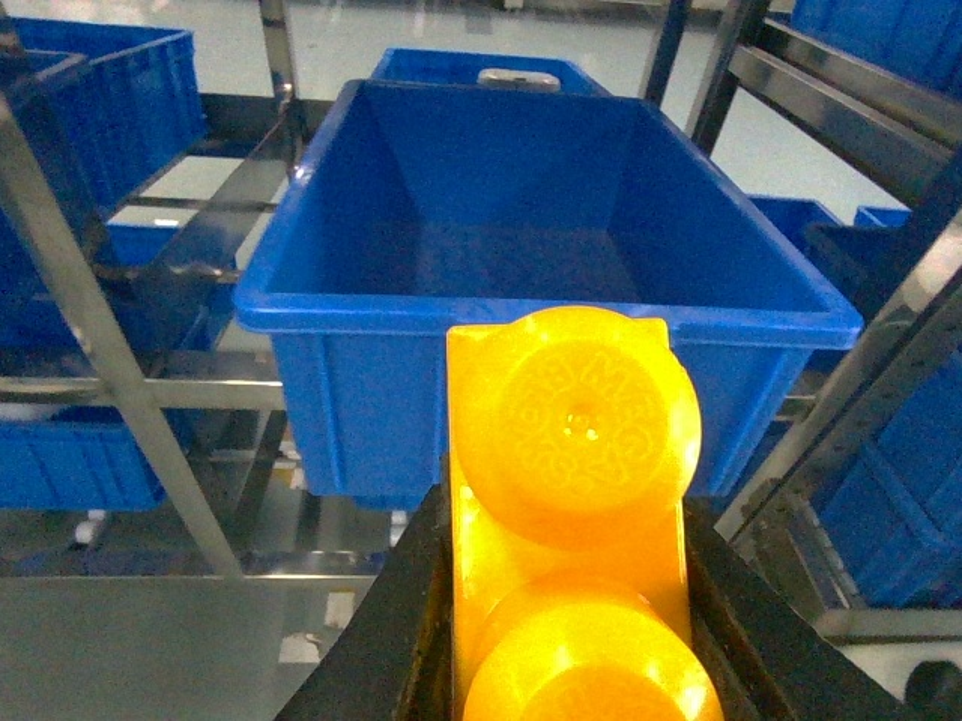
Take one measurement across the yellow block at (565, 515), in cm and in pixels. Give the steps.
Actual size ≈ 2.9 cm
Opposite edges: (451, 519), (681, 512)
Size in pixels = √((681 - 451)² + (519 - 512)²) = 230 px
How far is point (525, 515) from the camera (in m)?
0.069
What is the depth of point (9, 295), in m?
0.558
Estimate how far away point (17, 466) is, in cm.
81.0
